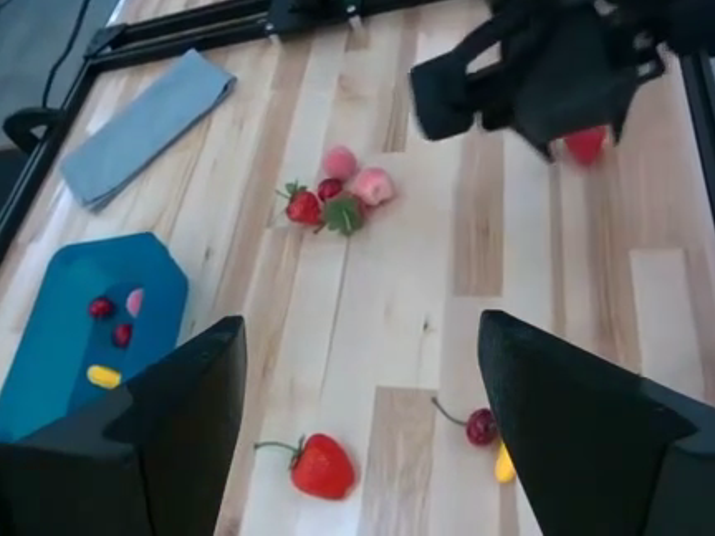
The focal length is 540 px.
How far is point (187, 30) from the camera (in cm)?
76.7
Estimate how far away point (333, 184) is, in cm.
49.9
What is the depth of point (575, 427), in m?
0.073
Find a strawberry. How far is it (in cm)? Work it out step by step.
Position in the image: (321, 467)
Endpoints: (292, 480), (330, 439)
Size in pixels = √((330 − 292)² + (480 − 439)²) = 56 px
Physical size ≈ 3.7 cm
Distance from the camera = focal length × physical size / size in pixels = 540 × 3.7 / 56 = 35.7 cm
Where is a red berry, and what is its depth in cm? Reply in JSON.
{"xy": [100, 310], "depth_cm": 52.8}
